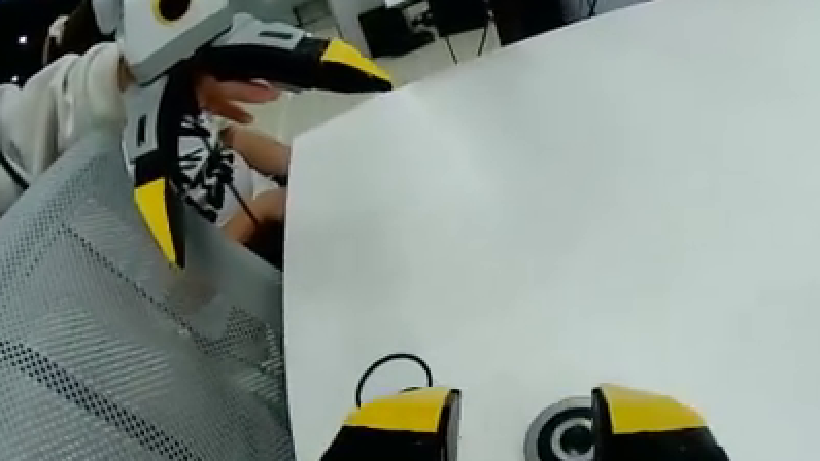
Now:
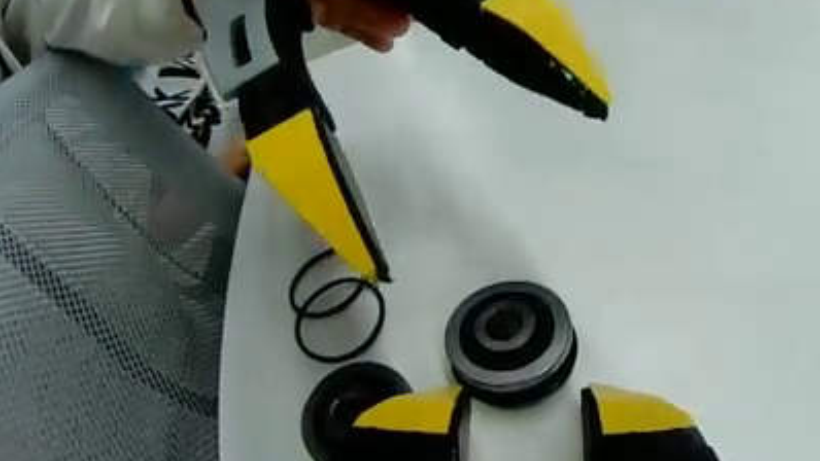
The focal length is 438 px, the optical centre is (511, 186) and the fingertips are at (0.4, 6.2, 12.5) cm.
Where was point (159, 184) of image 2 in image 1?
[199, 277]
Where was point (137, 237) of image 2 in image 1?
[189, 339]
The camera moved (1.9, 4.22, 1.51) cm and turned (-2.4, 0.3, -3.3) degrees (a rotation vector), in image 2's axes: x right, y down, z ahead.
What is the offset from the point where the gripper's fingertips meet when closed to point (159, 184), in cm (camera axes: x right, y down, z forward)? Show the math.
Same point in image 1: (199, 277)
Lens distortion: too large to triangulate
Depth: about 22.2 cm
Right of the camera: about -23.4 cm
Down from the camera: about -0.1 cm
From the fingertips = (right, down, depth) - fingertips = (-23.4, -0.1, 22.2) - (0.4, 6.2, 12.5) = (-23.8, -6.3, 9.7) cm
If I closed now, would that point be between the fingertips? no
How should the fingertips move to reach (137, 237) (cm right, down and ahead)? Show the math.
Same point in image 1: (189, 339)
Lens distortion: too large to triangulate
Depth: about 18.5 cm
Right of the camera: about -21.9 cm
Down from the camera: about 3.0 cm
From the fingertips = (right, down, depth) - fingertips = (-21.9, 3.0, 18.5) - (0.4, 6.2, 12.5) = (-22.3, -3.2, 6.0) cm
If I closed now, would that point be between the fingertips? no
